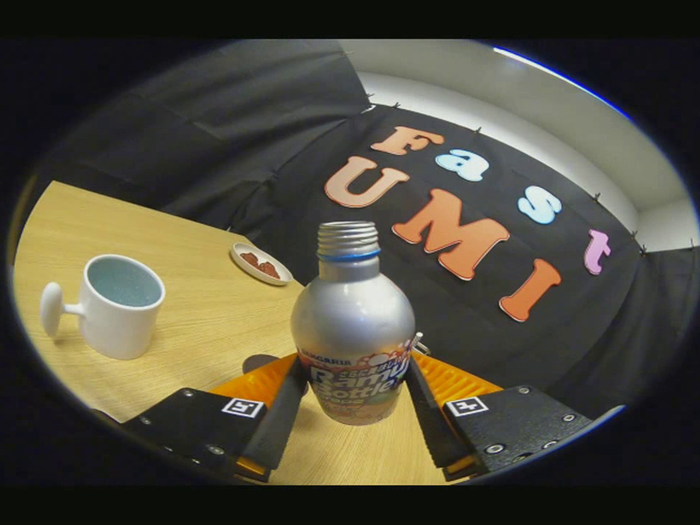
[request] does point column 237, row 203 sit further than 200 cm away from the lens
[reply] no
[request] Say the depth of the counter near column 204, row 321.
[reply] 30.3 cm
[request] In terms of distance to the camera, which is greater: point column 460, row 246 or point column 376, row 309?
[reply] point column 460, row 246
[request] Check whether the distance from the camera to the bottle near column 354, row 328 exceeds 4 cm.
[reply] yes
[request] Is point column 523, row 227 nearer to the point the photo was taken from than point column 232, row 199?
[reply] yes
[request] What's the distance to point column 212, row 296 from the camera position?
[reply] 37.5 cm
[request] depth of point column 430, row 287
[reply] 78.7 cm
